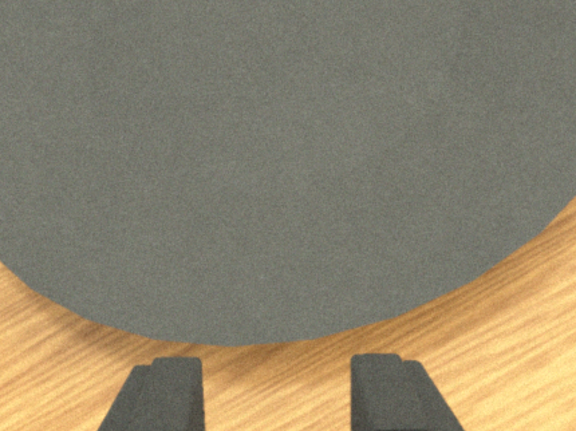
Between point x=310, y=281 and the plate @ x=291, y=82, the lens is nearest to point x=310, y=281.
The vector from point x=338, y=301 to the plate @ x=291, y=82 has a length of 0.09 m.
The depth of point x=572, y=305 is 0.18 m.
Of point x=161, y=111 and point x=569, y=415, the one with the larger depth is point x=161, y=111.
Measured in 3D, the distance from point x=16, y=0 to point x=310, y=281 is 0.19 m.
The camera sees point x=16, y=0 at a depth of 0.26 m.
